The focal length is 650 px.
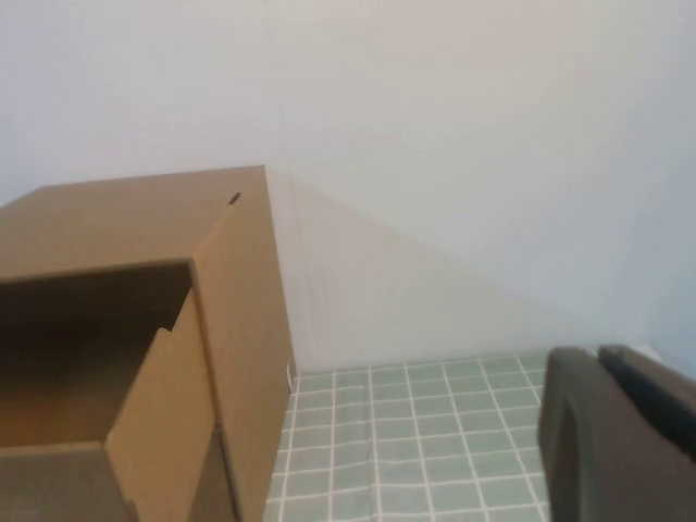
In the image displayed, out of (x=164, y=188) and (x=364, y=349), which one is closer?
(x=164, y=188)

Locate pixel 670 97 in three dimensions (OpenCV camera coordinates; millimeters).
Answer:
(373, -200, 743)

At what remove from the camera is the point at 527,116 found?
2.461 ft

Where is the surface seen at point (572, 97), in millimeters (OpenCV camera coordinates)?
(262, -200, 741)

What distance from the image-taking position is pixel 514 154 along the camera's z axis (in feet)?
2.522

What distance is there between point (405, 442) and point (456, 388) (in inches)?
4.97

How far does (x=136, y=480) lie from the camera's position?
359 millimetres

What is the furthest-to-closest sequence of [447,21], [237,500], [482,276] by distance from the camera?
[482,276] > [447,21] > [237,500]

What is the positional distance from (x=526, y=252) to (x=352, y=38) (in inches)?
13.24

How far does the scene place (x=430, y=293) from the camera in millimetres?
852

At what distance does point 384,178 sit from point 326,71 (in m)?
0.141

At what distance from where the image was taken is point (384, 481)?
0.662 meters

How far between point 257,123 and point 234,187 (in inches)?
4.40

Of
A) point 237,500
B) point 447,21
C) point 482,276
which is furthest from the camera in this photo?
point 482,276

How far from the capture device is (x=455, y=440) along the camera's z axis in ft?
2.342

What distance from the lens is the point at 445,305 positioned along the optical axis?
2.817ft

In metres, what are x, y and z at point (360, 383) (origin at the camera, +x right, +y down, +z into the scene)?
(0.029, 0.141, 0.856)

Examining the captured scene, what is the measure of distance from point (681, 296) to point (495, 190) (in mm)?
291

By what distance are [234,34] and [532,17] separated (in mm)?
319

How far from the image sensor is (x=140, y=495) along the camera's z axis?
36.4cm

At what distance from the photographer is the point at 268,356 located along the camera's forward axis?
720 mm
